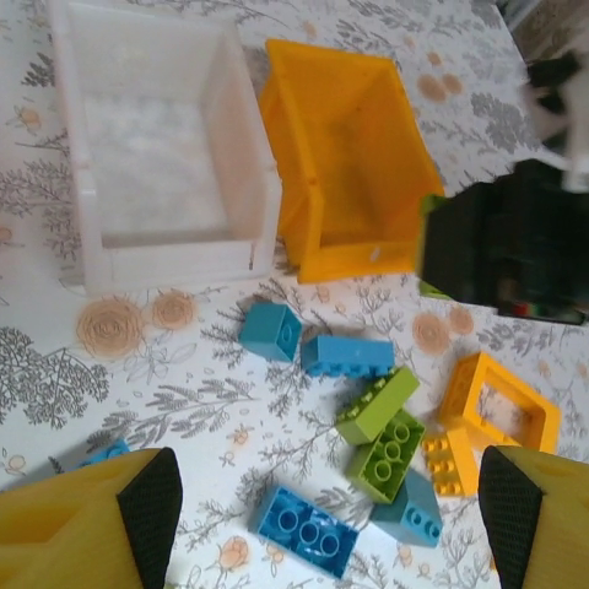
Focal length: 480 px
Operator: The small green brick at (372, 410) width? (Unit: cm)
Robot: Approx. 2.6 cm.
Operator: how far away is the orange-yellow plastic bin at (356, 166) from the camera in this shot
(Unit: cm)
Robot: Approx. 45.1 cm.
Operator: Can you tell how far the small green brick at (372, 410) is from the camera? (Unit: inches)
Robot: Approx. 13.2 in.
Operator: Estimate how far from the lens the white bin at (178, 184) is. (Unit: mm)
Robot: Approx. 364 mm.
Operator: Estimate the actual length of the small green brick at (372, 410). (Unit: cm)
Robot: Approx. 6.8 cm.
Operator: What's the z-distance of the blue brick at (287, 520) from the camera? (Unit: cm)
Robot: Approx. 29.9 cm.
